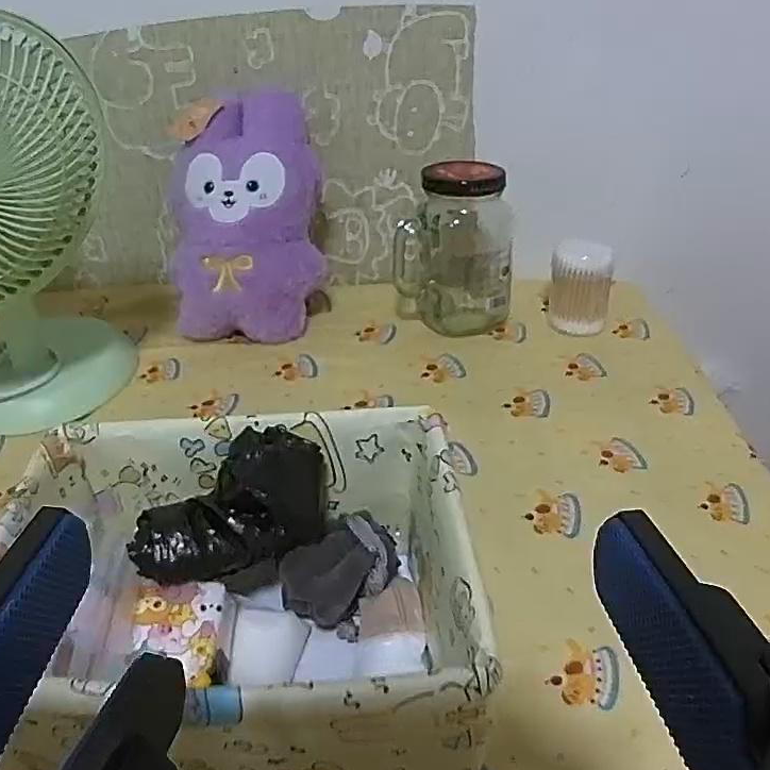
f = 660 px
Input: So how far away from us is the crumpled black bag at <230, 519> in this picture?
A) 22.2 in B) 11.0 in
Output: B
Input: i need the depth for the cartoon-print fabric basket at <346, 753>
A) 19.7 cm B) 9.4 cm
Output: A
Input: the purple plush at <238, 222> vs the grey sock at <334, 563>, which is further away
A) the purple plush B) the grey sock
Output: A
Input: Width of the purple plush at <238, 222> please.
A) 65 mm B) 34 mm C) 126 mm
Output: C
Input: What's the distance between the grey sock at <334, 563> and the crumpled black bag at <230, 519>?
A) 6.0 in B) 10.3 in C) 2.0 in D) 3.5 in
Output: C
